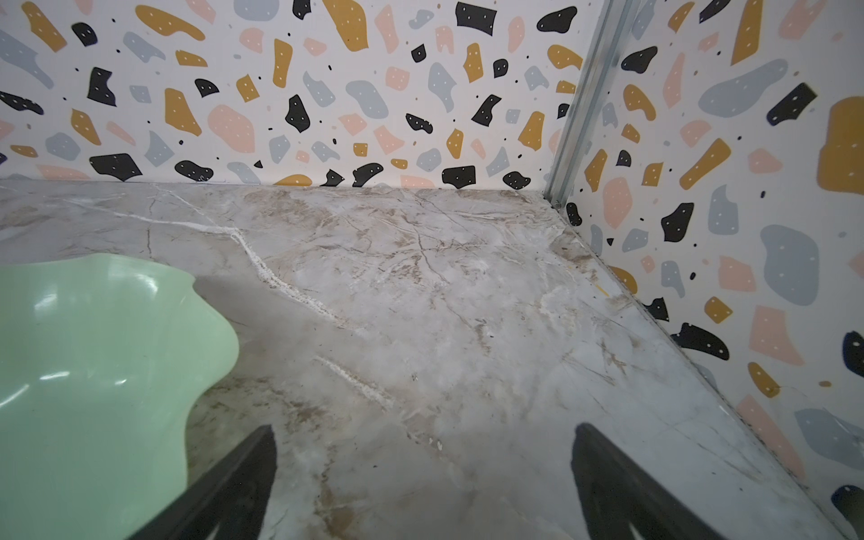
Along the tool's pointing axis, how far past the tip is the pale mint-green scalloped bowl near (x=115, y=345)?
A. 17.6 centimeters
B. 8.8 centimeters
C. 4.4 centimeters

B.

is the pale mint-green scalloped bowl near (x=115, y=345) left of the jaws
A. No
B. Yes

B.

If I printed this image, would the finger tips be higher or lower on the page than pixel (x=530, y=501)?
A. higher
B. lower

A.

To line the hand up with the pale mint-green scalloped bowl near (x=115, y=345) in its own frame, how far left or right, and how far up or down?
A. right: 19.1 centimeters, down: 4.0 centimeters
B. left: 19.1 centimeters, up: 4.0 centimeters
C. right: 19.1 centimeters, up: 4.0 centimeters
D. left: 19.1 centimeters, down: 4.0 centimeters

D.

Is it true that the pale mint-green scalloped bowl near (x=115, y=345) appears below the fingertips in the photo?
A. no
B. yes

A.

